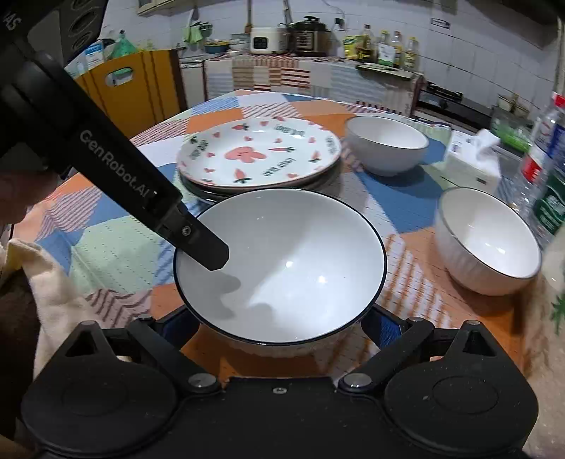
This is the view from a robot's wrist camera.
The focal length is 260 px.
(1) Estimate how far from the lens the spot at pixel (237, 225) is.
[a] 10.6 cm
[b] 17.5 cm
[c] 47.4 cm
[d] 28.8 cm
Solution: [b]
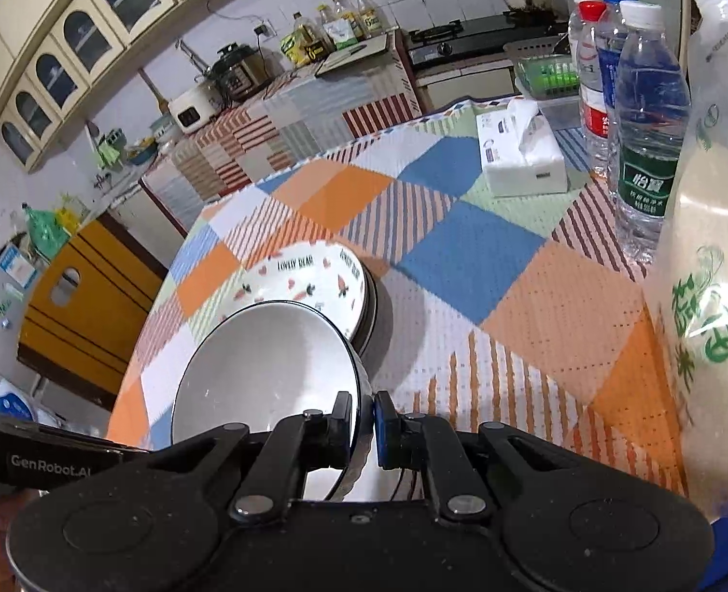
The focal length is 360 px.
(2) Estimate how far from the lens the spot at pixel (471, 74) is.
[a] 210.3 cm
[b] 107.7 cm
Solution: [b]
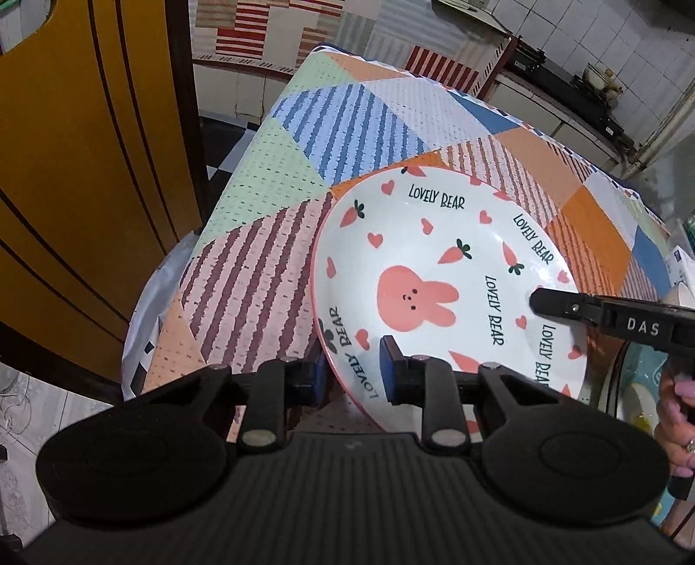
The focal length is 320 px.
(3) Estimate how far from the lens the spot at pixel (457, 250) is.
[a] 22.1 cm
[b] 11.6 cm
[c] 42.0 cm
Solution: [a]
